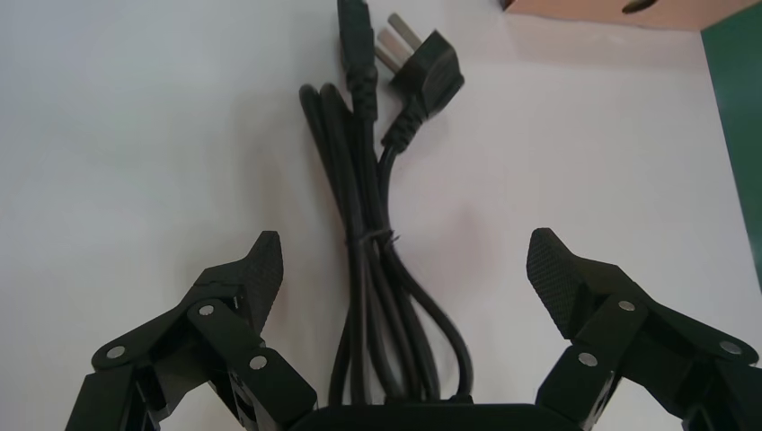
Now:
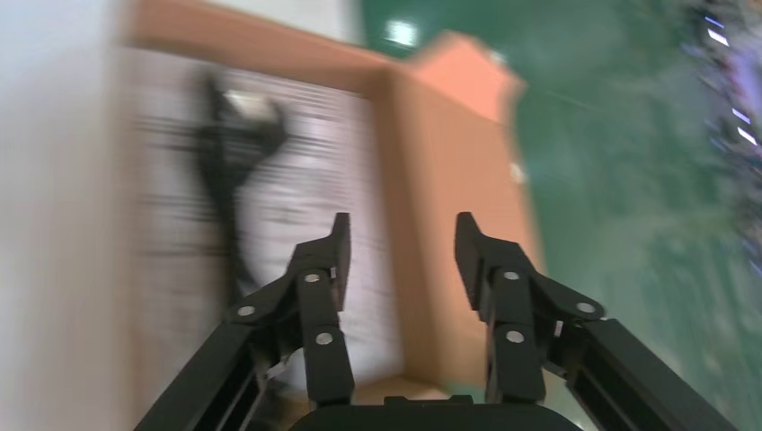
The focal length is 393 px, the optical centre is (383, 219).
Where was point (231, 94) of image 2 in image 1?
out of view
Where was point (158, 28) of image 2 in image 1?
out of view
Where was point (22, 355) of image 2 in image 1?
out of view
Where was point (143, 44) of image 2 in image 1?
out of view
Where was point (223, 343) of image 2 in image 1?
on the gripper
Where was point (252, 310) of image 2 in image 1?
on the gripper
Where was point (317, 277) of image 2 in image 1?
on the gripper
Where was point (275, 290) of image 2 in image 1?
on the gripper
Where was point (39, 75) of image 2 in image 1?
out of view
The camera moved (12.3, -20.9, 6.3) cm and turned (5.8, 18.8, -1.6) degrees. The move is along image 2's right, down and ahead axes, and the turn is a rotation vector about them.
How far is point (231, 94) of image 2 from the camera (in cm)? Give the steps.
Match in image 1: out of view, so can't triangulate
Depth ≈ 25.8 cm
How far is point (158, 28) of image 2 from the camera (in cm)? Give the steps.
Match in image 1: out of view, so can't triangulate
Depth ≈ 22.5 cm
